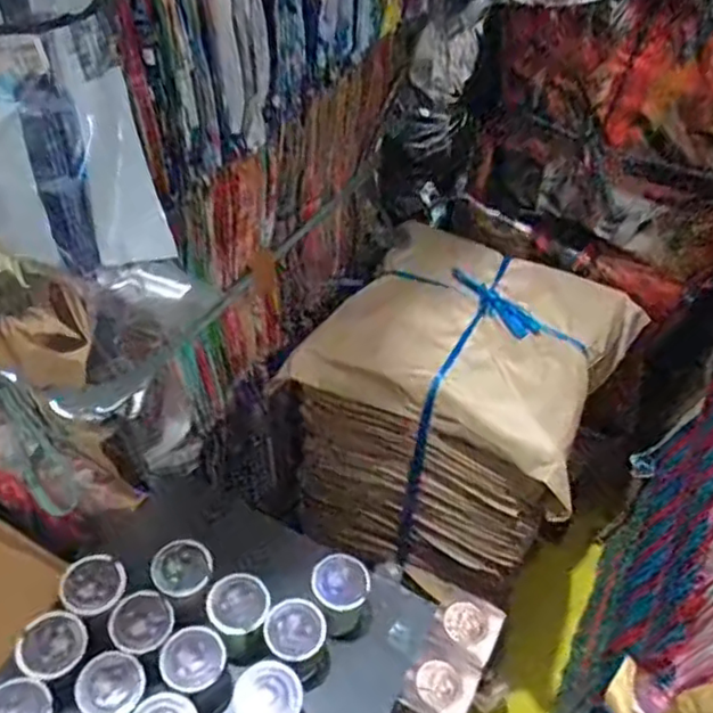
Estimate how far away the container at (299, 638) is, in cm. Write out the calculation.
Endpoints: (304, 598), (305, 688)
Physical span ≈ 8.5 cm
Span in the image = √((305 − 304)² + (688 − 598)²) = 90 px
Focal length ≈ 710 px
Depth = focal length × physical span ÷ span in the image = 710 × 8.5 ÷ 90 = 67.1 cm
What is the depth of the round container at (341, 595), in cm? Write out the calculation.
Endpoints: (340, 553), (340, 638)
Physical span ≈ 8.4 cm
Span in the image = 638 − 553 = 85 px
Depth = focal length × physical span ÷ span in the image = 710 × 8.4 ÷ 85 = 70.2 cm
